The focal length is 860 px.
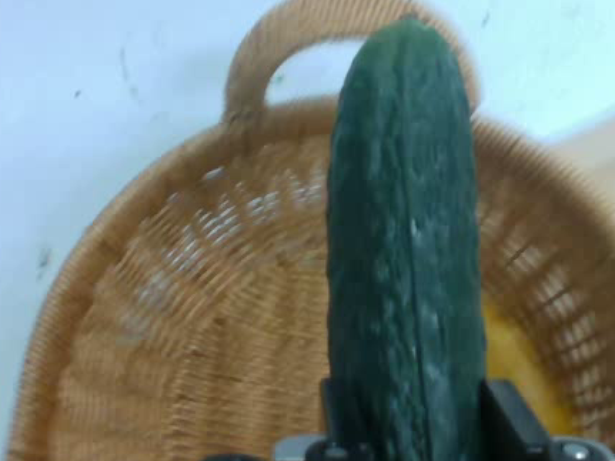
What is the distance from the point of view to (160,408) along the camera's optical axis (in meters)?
0.41

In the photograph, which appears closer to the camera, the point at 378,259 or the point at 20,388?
the point at 378,259

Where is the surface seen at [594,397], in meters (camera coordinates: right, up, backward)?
(0.118, -0.069, -0.361)

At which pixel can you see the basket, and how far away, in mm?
[160, 400], 410 mm

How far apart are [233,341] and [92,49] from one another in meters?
0.21

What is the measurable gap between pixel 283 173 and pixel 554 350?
0.15 meters

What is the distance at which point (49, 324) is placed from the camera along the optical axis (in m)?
0.36

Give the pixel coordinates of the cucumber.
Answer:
(407, 259)

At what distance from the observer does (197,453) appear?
403mm

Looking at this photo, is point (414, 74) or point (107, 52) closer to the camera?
point (414, 74)

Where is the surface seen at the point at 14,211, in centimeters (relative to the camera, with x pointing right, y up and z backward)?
(-16.4, 1.0, -48.2)

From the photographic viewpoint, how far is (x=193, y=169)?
1.289 ft

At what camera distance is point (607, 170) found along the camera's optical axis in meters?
0.44

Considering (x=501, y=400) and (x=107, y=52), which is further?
(x=107, y=52)

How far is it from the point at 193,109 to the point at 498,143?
19.1 centimetres

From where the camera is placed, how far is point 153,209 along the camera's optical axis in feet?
1.29

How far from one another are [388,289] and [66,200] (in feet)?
1.15

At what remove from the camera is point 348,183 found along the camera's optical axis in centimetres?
17.9

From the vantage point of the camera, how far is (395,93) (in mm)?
176
